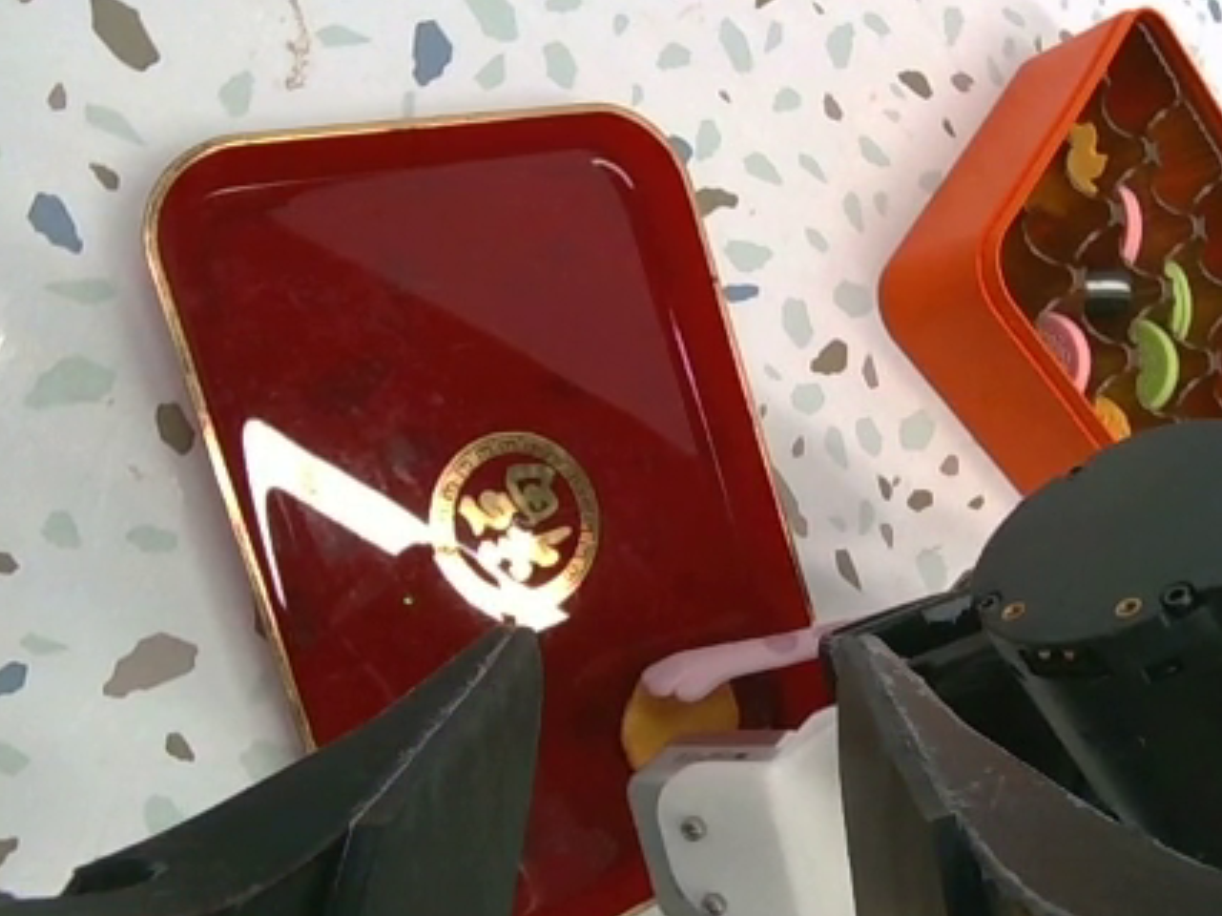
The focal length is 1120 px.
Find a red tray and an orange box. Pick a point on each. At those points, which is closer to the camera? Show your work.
Red tray: at (453, 339), depth ~ 33.4 cm
Orange box: at (1025, 221), depth ~ 44.0 cm
Depths: 33.4 < 44.0
Closer to the camera: red tray
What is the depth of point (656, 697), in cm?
34.8
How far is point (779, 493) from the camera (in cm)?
40.3
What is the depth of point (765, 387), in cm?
40.5
